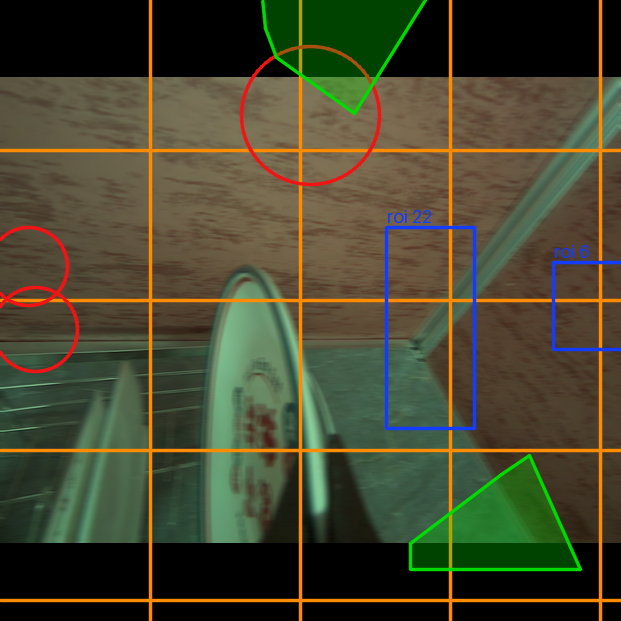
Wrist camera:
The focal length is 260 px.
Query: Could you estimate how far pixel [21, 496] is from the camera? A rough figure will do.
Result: About 25 centimetres from the camera.
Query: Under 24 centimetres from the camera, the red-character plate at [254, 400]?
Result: Yes.
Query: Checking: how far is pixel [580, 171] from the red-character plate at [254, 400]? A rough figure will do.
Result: Somewhere around 52 centimetres.
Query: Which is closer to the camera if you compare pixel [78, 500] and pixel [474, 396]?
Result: Pixel [78, 500], by the look of it.
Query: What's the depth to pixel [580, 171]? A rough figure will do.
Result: 36 centimetres.
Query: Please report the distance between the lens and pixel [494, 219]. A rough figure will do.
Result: Roughly 43 centimetres.
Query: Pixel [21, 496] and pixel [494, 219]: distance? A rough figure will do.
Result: Around 67 centimetres, point to point.
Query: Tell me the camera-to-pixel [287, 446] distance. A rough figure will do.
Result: Around 12 centimetres.
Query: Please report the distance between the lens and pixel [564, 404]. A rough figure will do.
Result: Approximately 38 centimetres.
